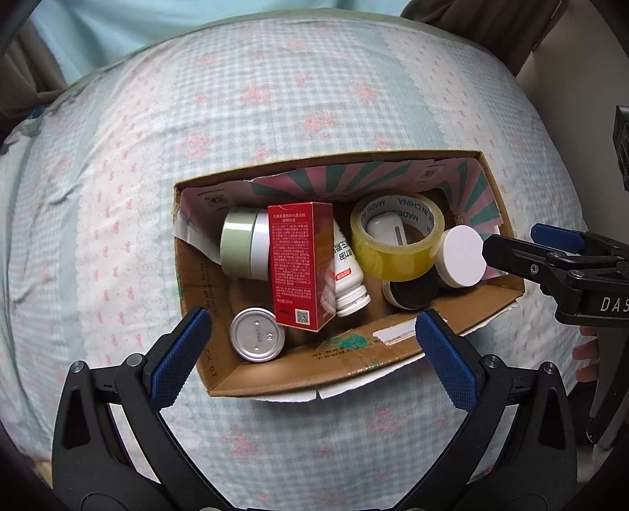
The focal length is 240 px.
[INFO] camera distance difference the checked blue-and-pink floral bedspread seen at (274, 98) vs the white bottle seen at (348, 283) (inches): 3.5
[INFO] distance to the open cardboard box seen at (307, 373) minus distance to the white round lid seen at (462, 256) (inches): -2.5
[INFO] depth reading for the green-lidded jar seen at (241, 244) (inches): 7.7
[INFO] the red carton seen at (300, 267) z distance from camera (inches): 7.4
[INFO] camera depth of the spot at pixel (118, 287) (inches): 9.2
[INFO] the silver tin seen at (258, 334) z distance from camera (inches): 8.1
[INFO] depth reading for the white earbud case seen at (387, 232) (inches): 9.8
